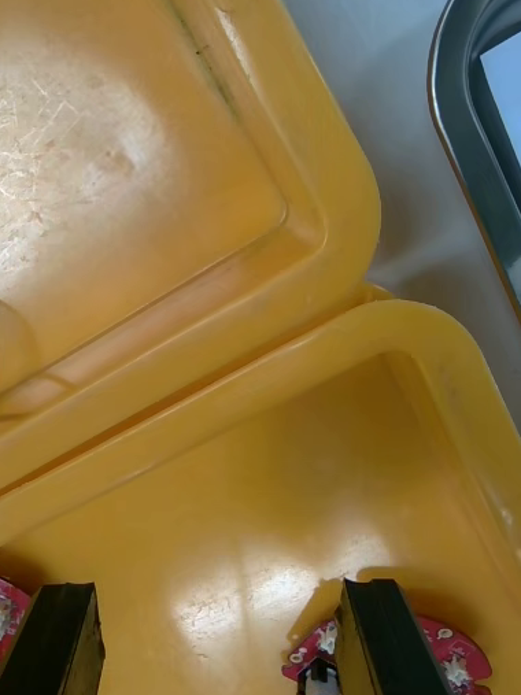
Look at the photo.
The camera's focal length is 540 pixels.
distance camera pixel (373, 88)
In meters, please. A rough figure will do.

0.19 m

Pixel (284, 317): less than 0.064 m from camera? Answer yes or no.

no

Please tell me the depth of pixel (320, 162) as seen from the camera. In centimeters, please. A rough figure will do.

14 cm

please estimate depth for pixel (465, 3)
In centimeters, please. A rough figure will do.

16 cm

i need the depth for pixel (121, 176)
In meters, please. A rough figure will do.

0.20 m

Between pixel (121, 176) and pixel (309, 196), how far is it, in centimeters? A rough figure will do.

9 cm

